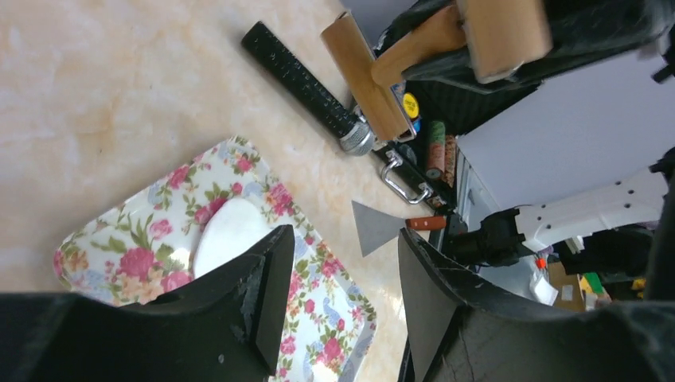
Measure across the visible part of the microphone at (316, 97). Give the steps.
Real size ≈ 22.6 cm
Edge pixels: (249, 30), (369, 150)
Apparent size = √((369 - 249)² + (150 - 30)²) = 170 px
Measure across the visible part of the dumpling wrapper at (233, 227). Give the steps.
Real size ≈ 8.4 cm
Edge pixels: (193, 259), (258, 209)
Apparent size = √((258 - 193)² + (259 - 209)²) = 82 px
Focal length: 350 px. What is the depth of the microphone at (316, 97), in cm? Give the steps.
Distance = focal length × real size / apparent size = 350 × 22.6 / 170 = 46.5 cm
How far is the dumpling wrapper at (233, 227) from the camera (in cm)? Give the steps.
Distance = focal length × real size / apparent size = 350 × 8.4 / 82 = 35.9 cm
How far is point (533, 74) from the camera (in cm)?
21.2
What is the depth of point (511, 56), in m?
0.15
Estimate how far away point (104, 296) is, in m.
0.26
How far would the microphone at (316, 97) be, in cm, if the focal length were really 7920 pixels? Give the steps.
Distance = focal length × real size / apparent size = 7920 × 22.6 / 170 = 1052.9 cm
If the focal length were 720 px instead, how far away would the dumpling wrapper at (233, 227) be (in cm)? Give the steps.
Distance = focal length × real size / apparent size = 720 × 8.4 / 82 = 73.8 cm
